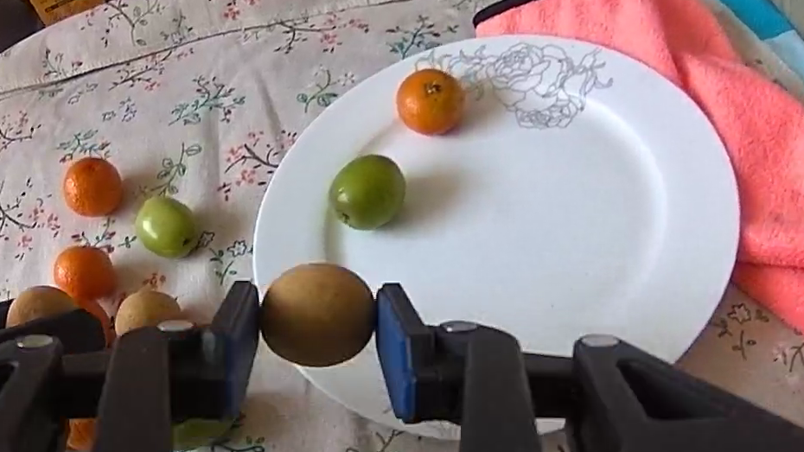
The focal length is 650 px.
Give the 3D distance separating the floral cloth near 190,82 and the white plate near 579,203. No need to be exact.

Around 25 centimeters.

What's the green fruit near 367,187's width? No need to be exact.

Around 3 centimeters.

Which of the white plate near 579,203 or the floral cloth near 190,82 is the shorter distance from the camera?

The white plate.

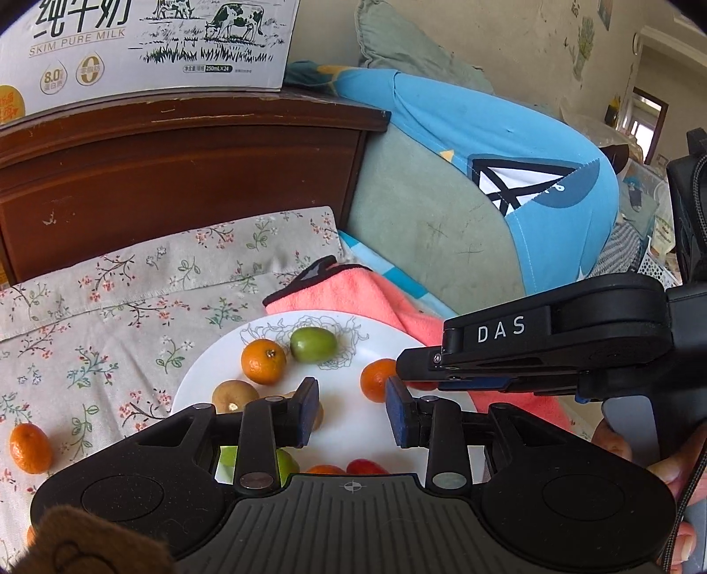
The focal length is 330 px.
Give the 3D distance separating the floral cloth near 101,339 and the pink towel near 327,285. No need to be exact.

Around 21 centimeters.

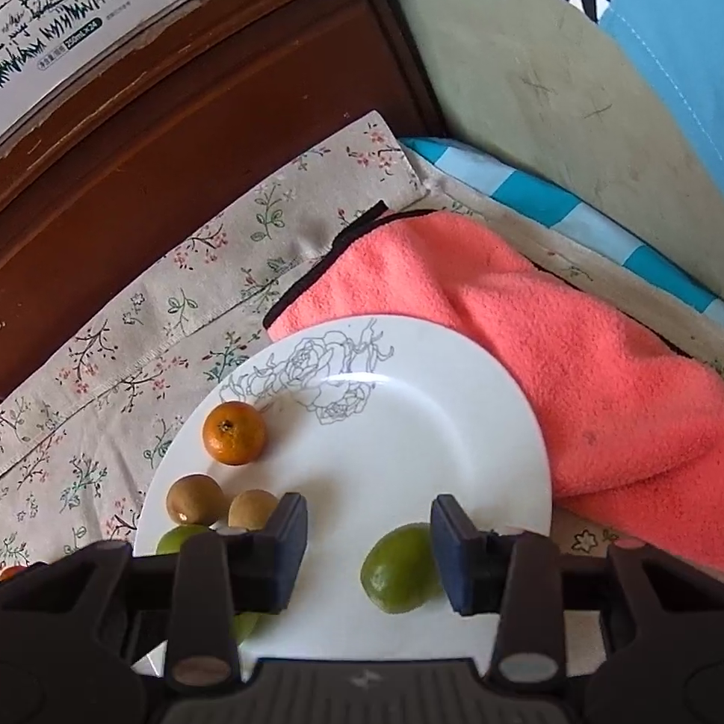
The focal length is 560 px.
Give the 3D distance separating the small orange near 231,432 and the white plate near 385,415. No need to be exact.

Around 7 centimeters.

